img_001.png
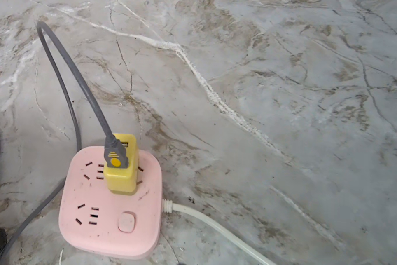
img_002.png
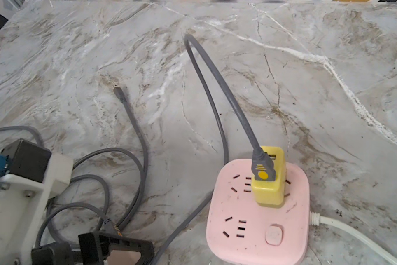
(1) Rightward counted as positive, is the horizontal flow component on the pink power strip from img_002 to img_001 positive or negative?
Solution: Negative
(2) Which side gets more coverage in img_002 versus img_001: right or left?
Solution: Left
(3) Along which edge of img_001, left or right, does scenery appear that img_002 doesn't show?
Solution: Right
